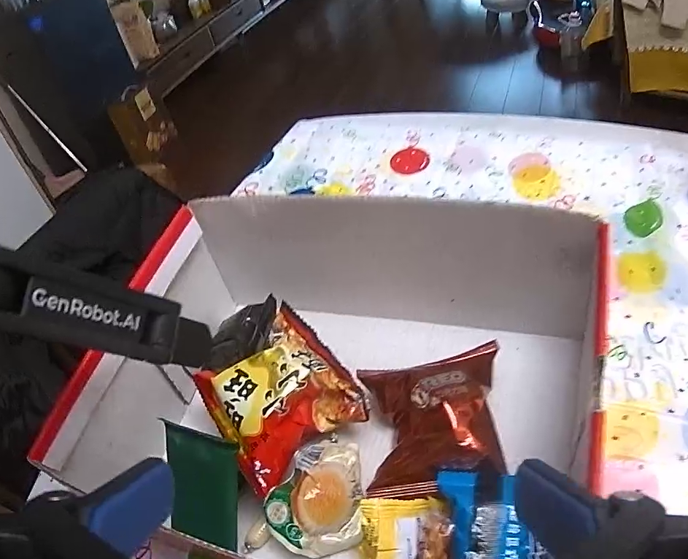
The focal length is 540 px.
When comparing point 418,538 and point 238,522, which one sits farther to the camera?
point 238,522

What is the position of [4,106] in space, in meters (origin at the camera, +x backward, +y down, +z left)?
(-1.921, -0.778, 1.440)

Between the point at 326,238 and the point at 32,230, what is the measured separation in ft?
6.158

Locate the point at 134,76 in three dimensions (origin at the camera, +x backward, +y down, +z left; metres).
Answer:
(-2.195, -0.927, 0.925)

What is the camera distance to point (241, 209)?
0.367 metres

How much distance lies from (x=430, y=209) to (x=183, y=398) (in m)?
0.219

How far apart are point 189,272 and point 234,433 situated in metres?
0.129

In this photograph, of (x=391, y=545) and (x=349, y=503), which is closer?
(x=391, y=545)

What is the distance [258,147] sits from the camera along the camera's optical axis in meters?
2.114

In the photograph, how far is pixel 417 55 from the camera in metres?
2.464

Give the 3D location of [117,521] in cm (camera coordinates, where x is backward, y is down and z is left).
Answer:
(-8.9, 4.4, 4.3)

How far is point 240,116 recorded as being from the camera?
2.362 meters

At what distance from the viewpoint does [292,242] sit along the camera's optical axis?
1.225 ft

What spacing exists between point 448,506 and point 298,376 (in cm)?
11.2

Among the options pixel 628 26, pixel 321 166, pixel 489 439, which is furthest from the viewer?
pixel 628 26

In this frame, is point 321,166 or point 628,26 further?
point 628,26

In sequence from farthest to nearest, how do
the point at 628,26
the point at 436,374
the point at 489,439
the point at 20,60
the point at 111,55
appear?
the point at 111,55 → the point at 20,60 → the point at 628,26 → the point at 436,374 → the point at 489,439

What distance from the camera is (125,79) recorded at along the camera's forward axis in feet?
7.067

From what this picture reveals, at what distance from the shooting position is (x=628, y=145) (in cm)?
49.2

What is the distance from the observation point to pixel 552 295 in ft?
1.084

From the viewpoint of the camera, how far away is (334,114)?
2172mm

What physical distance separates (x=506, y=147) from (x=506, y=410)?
29.8 cm

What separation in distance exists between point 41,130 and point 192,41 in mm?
906
